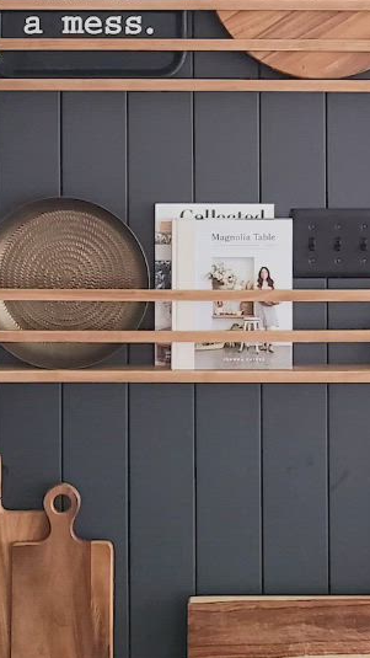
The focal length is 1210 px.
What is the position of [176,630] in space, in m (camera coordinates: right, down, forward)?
(-0.02, 0.53, 2.24)

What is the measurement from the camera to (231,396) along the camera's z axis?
7.16ft

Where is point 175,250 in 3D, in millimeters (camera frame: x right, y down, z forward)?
(-17, -137, 2112)

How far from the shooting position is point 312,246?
214 centimetres

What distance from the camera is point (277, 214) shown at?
7.05 ft

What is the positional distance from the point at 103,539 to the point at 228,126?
0.77 metres

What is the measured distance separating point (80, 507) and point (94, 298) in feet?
1.30

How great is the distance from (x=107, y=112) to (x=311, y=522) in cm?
81

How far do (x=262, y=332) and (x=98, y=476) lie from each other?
1.30 ft

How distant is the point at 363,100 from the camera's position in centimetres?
212

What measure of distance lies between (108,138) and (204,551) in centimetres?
75

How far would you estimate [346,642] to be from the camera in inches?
86.9

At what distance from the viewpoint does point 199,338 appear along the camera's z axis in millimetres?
2095

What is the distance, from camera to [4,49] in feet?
6.70

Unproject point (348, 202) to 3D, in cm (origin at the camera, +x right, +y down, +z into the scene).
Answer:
(29, -22, 215)

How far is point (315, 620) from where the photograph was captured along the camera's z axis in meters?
2.21

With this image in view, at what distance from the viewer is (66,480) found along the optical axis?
7.24ft

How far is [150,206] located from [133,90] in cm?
21
